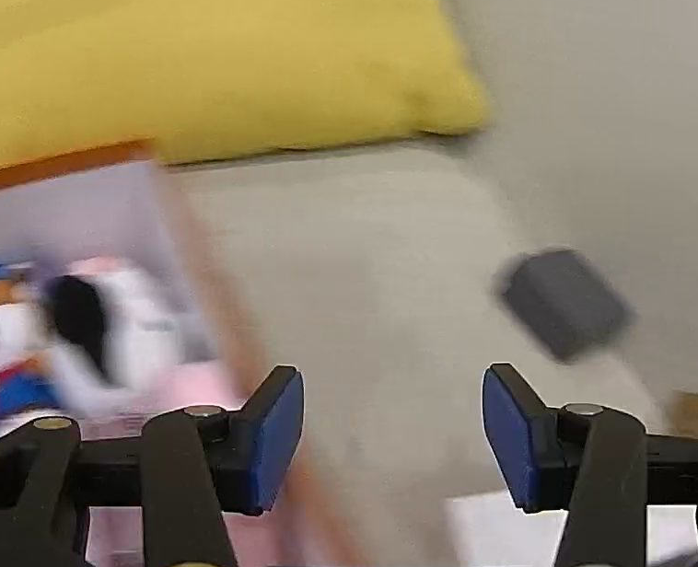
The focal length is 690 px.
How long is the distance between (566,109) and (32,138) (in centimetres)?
44.3

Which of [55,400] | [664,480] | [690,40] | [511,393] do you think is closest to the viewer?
[664,480]

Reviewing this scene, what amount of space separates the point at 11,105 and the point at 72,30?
0.077m

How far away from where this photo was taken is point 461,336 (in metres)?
0.515

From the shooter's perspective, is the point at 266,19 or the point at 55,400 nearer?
the point at 55,400

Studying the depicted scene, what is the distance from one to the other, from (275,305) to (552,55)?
12.71 inches

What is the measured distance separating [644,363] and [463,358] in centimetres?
14.1

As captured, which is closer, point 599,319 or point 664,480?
point 664,480

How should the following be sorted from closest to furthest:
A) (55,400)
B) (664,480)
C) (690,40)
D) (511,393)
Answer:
(664,480) < (511,393) < (55,400) < (690,40)

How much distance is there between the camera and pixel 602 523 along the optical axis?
0.073m

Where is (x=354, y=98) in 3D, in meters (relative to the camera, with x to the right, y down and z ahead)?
(0.004, -0.161, 0.595)

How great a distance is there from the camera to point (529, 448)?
10.2 cm

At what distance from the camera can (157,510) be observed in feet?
0.256

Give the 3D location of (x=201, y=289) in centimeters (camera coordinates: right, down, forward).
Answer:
(-7.4, 0.4, 34.4)

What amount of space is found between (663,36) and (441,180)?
0.828 ft

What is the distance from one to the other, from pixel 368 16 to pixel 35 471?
0.578 meters

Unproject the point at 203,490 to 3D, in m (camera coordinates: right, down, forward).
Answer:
(-0.018, 0.026, 0.083)

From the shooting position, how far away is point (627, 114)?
1.666 feet

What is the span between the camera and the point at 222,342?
1.049ft

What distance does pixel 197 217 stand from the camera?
0.555 m

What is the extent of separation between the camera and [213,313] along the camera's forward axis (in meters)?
0.331

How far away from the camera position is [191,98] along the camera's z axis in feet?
1.764

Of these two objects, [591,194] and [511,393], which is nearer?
[511,393]
